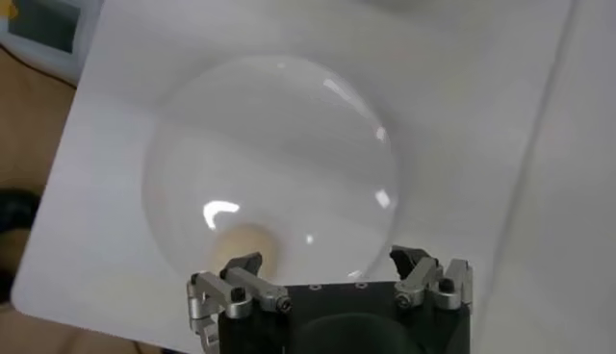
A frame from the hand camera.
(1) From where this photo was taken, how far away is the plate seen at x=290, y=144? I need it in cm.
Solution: Around 40.8 centimeters
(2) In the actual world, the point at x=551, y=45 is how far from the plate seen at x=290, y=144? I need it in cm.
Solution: Around 40.6 centimeters
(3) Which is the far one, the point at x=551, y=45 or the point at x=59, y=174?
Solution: The point at x=551, y=45
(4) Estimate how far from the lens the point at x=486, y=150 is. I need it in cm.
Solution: Around 44.5 centimeters
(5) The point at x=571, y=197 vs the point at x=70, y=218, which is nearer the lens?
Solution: The point at x=70, y=218
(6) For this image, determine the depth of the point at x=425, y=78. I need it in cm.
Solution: Around 43.3 centimeters
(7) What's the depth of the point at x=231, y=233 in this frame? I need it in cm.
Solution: Around 40.0 centimeters
